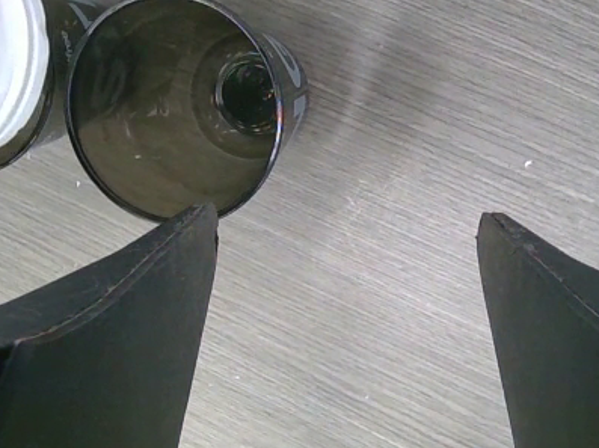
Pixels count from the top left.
Operator: What forward advance puts the fingertips level with the lidless black cup seen at (187, 104)?
[A] 132 mm
[B] 265 mm
Robot: [A]
Operator: Do you need to move left to be aligned with the lidless black cup seen at (187, 104)?
[A] No
[B] Yes
Robot: [B]
